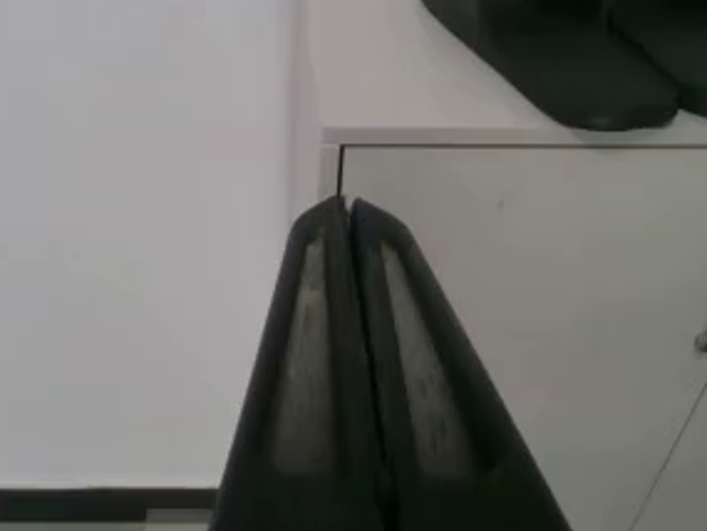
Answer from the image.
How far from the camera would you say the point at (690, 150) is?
About 17.7 in
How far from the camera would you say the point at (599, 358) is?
About 21.7 in
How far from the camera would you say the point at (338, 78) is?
About 17.9 in
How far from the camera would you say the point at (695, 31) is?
About 19.7 in
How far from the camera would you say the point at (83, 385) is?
About 37.4 in
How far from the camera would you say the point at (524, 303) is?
About 20.0 in
